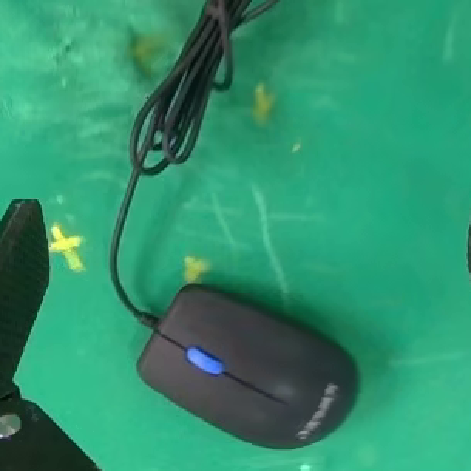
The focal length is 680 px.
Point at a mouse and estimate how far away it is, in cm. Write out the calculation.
Pixel: (240, 365)
Endpoints: (222, 430), (277, 315)
Size in the image = √((277 - 222)² + (430 - 315)²) = 127 px
Actual size ≈ 6.1 cm
Distance = focal length × actual size / size in the image = 680 × 6.1 / 127 = 32.7 cm
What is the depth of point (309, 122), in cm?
29.1
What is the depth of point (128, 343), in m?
0.300
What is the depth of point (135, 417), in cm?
31.5
